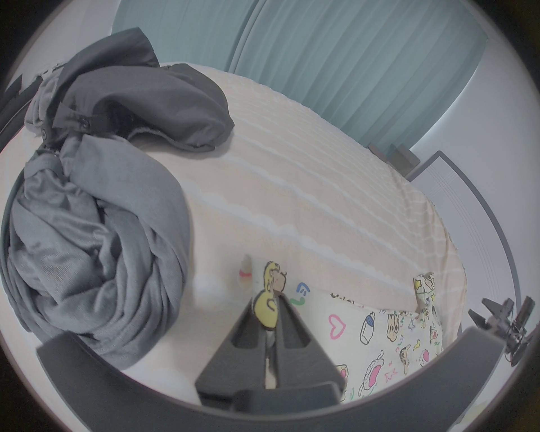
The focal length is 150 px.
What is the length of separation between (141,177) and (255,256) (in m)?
0.111

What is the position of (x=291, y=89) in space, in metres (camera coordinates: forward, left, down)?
(0.905, -0.172, -0.981)

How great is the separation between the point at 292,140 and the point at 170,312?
35.7 centimetres

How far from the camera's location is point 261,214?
15.7 cm

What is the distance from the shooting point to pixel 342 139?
619 millimetres

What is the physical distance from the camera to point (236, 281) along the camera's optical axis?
108mm

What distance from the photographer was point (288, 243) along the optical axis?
15.0 centimetres

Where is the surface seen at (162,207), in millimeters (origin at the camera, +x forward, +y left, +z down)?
(83, 71, -6)

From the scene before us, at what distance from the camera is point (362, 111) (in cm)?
91.3

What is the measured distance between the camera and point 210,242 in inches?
4.60

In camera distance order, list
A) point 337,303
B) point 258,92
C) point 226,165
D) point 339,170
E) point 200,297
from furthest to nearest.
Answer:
point 258,92, point 339,170, point 226,165, point 337,303, point 200,297

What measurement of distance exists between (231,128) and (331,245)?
0.722ft

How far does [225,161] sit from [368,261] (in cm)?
24.9

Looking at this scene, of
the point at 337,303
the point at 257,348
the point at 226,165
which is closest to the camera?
the point at 257,348

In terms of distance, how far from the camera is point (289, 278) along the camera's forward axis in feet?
0.412

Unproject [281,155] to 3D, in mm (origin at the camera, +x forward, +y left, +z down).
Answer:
(251, -21, -110)

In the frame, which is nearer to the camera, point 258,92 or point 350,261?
point 350,261

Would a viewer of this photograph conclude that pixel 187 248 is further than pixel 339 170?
No

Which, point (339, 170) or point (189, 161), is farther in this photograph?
point (339, 170)

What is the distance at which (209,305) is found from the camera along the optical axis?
0.090 m

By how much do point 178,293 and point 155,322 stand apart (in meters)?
0.021

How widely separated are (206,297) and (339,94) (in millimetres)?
1398

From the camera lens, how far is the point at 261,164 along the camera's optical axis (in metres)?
0.210
